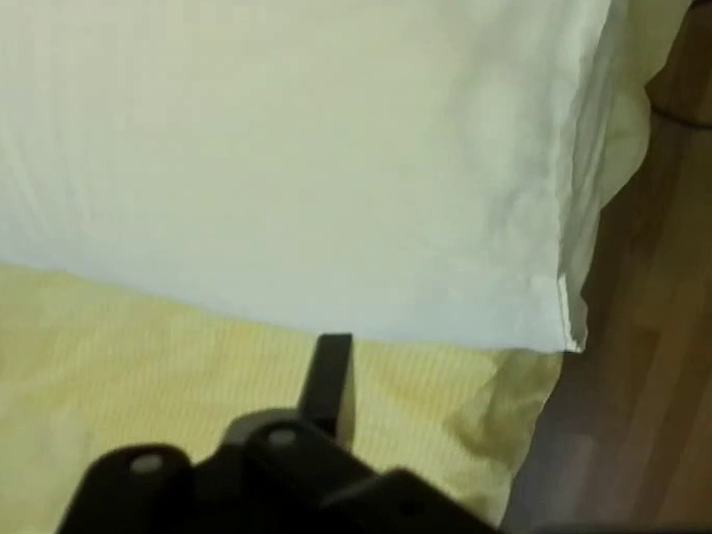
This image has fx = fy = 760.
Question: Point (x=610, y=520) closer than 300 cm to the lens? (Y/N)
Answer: Y

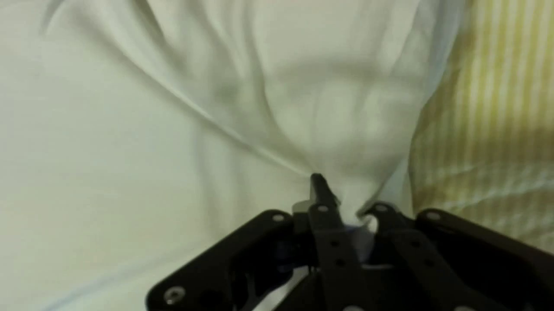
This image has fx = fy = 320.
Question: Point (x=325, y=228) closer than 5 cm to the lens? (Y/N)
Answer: N

